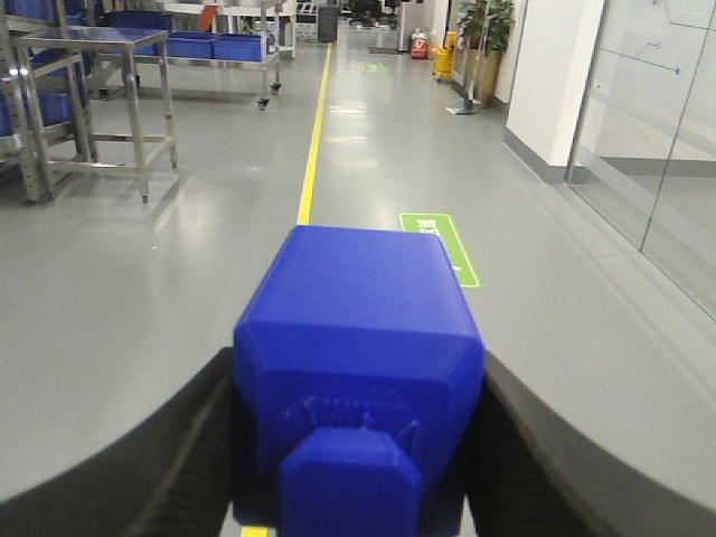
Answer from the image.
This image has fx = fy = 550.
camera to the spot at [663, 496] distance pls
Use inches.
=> I'd estimate 2.8in.
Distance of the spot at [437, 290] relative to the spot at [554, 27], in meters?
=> Roughly 3.724m in a straight line.
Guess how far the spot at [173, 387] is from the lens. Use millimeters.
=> About 1619mm.
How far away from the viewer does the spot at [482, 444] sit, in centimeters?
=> It's 10.0cm away.
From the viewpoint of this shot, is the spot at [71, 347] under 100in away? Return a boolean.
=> True
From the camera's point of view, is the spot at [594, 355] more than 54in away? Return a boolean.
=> True
